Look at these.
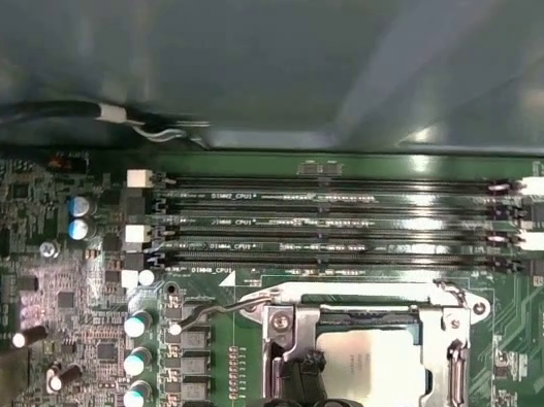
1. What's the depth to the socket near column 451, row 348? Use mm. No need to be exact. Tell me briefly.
About 161 millimetres from the camera.
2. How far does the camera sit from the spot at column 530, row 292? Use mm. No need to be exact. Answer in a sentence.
I'd say 168 millimetres.
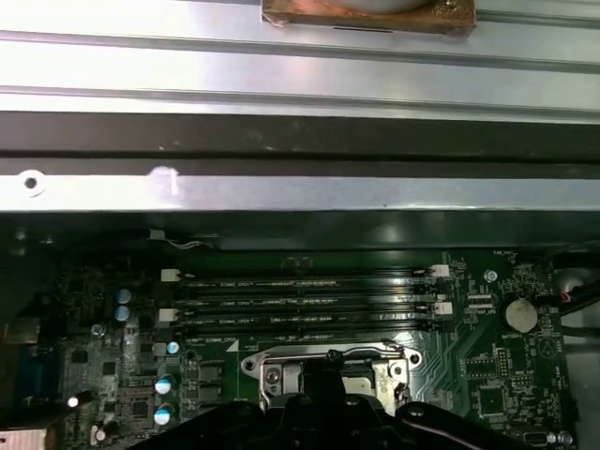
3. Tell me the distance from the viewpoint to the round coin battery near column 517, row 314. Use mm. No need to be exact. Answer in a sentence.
It's about 220 millimetres away.
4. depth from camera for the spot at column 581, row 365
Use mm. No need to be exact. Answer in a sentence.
I'd say 241 millimetres.
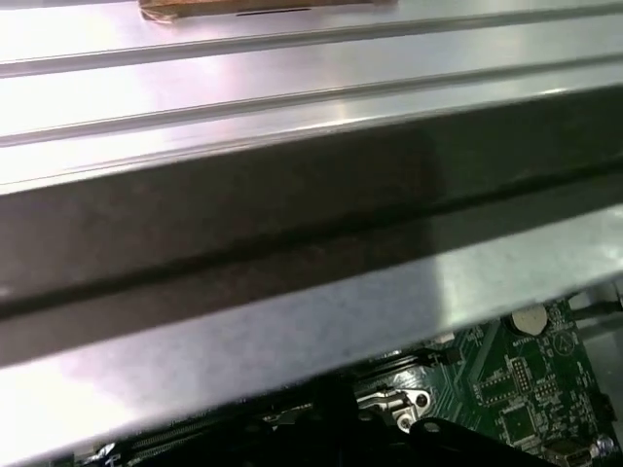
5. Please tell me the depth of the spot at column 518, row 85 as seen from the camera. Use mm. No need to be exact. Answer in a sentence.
The camera is 243 millimetres from the spot at column 518, row 85.
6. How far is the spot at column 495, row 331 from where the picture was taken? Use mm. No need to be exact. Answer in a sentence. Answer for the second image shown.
The spot at column 495, row 331 sits about 224 millimetres away.
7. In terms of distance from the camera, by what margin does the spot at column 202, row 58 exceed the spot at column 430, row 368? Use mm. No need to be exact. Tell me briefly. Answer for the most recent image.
By about 28 millimetres.
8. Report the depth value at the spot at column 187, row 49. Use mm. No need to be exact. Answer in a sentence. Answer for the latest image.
The depth is 212 millimetres.
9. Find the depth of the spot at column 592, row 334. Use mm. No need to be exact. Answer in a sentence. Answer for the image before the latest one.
It's about 246 millimetres away.
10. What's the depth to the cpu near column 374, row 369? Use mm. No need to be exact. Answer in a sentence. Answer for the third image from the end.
The depth is 159 millimetres.
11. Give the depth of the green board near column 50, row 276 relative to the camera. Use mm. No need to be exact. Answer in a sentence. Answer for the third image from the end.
I'd estimate 167 millimetres.
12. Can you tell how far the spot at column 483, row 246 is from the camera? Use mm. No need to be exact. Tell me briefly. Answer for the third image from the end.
Roughly 165 millimetres from the viewpoint.
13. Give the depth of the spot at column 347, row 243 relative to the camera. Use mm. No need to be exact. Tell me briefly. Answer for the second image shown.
Roughly 203 millimetres.
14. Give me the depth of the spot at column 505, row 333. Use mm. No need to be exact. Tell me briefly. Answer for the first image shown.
Estimated at 167 millimetres.
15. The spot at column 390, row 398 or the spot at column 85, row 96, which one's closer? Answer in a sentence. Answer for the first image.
The spot at column 85, row 96 is nearer the lens.
